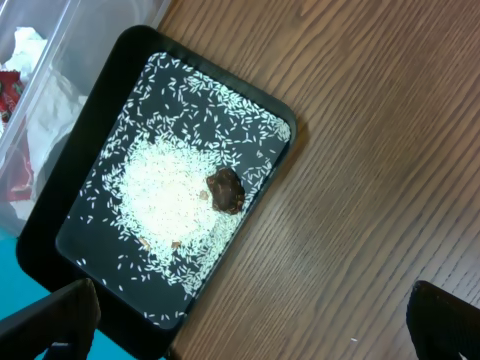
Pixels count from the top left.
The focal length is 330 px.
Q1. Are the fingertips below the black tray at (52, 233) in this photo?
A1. Yes.

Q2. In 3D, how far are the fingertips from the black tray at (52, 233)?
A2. 13.3 in, roughly.

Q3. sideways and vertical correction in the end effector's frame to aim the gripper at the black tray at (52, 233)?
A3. Go 8.6 in left and 5.1 in down.

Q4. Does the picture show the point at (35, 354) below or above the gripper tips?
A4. In the picture, the point at (35, 354) is below the gripper tips.

